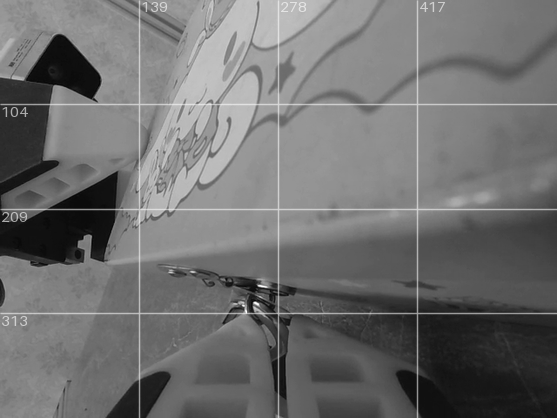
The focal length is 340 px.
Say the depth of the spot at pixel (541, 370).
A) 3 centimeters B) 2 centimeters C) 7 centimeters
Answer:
C) 7 centimeters
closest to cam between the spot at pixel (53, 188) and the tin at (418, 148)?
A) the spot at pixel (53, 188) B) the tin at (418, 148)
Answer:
B) the tin at (418, 148)
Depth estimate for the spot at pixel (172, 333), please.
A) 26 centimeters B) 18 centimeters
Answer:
A) 26 centimeters
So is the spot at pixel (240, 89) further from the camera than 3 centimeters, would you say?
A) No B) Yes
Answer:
B) Yes
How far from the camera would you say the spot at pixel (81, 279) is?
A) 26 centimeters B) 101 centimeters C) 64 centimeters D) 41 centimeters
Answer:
C) 64 centimeters
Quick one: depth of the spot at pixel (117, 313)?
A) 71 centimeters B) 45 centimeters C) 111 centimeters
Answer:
B) 45 centimeters
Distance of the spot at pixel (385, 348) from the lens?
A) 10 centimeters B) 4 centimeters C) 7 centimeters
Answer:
A) 10 centimeters
